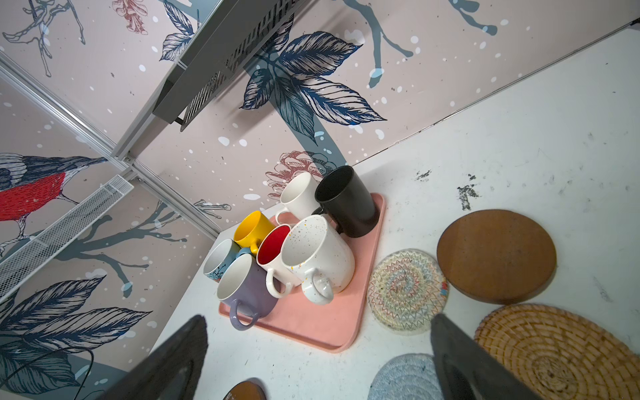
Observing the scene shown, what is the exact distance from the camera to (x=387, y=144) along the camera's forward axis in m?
0.58

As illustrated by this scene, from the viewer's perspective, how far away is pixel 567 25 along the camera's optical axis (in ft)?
1.26

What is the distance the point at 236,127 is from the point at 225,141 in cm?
6.6

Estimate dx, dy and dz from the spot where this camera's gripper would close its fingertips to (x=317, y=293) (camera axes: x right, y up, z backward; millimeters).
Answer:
(0, -63, -186)

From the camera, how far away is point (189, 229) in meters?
0.88

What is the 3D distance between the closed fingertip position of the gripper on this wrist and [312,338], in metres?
0.28

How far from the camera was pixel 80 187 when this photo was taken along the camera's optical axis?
0.66 meters

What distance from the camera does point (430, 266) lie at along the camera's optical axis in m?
0.29

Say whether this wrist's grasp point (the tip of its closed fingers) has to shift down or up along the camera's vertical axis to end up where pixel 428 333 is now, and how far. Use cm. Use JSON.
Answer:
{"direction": "down", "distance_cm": 9.3}

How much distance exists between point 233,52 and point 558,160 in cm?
48.9

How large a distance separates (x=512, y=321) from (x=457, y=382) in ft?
0.63

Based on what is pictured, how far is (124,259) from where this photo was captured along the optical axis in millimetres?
693

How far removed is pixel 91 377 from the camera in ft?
1.86

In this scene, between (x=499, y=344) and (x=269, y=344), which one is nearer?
(x=499, y=344)

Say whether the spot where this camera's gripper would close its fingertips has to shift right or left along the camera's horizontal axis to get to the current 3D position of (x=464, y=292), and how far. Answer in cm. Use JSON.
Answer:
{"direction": "right", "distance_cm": 16.3}

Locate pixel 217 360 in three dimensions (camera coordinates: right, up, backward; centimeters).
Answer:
(-19.5, -29.4, -43.0)

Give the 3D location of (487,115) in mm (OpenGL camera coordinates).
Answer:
(309, 140, -412)

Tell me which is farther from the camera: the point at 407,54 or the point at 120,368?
the point at 120,368

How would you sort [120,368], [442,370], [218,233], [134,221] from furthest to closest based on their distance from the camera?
[218,233] > [134,221] > [120,368] > [442,370]

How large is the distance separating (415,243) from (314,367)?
8.43 inches

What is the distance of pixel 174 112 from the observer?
45.3 centimetres

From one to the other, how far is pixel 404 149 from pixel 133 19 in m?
0.68

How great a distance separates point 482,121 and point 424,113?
0.13m

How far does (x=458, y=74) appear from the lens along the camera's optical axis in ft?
1.52

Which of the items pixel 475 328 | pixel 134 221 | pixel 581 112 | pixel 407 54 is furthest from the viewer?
pixel 134 221

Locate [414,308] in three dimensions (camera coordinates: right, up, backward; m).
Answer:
(0.115, -0.126, -0.271)
